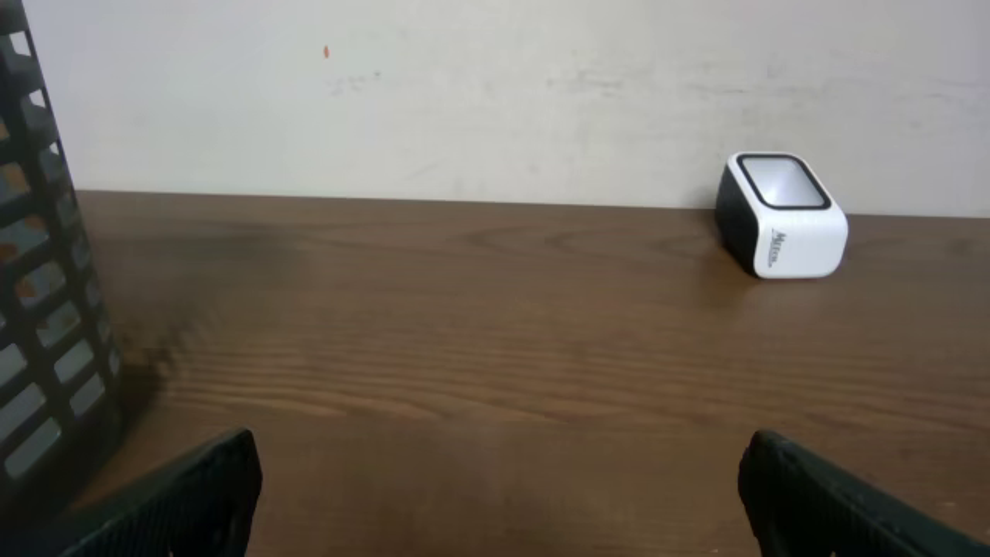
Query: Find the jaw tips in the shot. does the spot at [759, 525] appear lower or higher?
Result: Lower
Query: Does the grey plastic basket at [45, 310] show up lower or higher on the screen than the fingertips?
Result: Higher
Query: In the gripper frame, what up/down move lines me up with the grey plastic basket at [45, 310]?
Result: 2.0 inches down
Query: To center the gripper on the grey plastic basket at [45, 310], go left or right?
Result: Left
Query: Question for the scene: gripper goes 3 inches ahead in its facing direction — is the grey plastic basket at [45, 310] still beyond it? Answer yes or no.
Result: Yes
